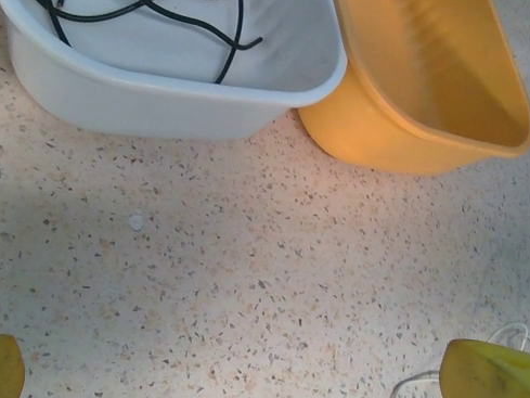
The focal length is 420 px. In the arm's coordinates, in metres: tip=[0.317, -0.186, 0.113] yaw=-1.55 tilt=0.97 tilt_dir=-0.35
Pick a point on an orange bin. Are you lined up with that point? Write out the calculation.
Orange bin: at (430, 101)
Spot straight below the gripper: (117, 372)
Offset right in the image ~ 0.223 m
Offset up in the image ~ 0.203 m
Image right, in the arm's axes = (cos(yaw), sin(yaw)) = (cos(-1.55), sin(-1.55)) = (0.021, -1.000)
Image up, in the arm's axes = (-sin(yaw), cos(yaw)) = (1.000, 0.021)
Move = offset right * image right + offset up * image up = 0.223 * (0.021, -1.000) + 0.203 * (1.000, 0.021) = (0.208, -0.219) m
Target = tip + move = (0.317, -0.186) + (0.208, -0.219) = (0.525, -0.405) m
Length of the move = sqrt(0.208**2 + (-0.219)**2) = 0.302 m
Lined up (within 0.02 m)? 0.302 >= 0.02, so no
